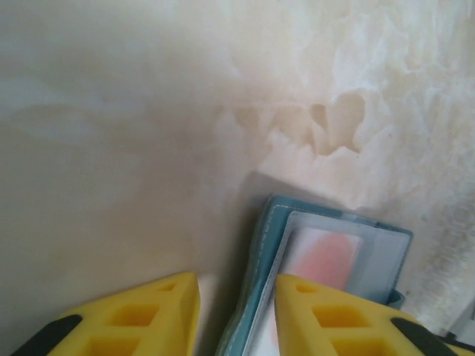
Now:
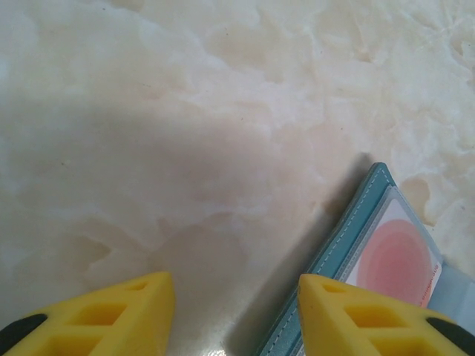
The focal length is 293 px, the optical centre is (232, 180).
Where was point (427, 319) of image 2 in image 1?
on the gripper
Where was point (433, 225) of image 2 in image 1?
[359, 151]
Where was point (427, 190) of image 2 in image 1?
[362, 110]
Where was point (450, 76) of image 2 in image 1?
out of view
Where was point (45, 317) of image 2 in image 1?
on the gripper
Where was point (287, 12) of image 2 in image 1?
out of view
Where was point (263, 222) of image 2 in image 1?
[135, 129]
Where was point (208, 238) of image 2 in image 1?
[23, 148]
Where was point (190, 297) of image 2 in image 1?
out of view
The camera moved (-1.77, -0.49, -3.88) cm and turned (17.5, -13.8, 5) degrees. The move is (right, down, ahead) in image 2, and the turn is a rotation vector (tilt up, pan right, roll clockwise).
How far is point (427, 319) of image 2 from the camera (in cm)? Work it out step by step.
In image 1: it moves with the camera, so can't triangulate
Estimated depth ≈ 6.4 cm
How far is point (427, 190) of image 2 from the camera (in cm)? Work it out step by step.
In image 1: (362, 110)
Lens distortion: small
With the camera's turn undone = (362, 110) rotated by (-17.5, 13.8, -5) degrees = (448, 182)
Disparity in x = 448 - 427 = 21 px
Pixels from centre = 448 - 232 = 216 px
Depth = (focal length · move right - pixels from centre · move ahead) / disparity = (293 · (-1.77) - 216 · (-3.88)) / 21 = (-518.61 - (-838.08)) / 21 = 319.47 / 21 = 15.2 cm
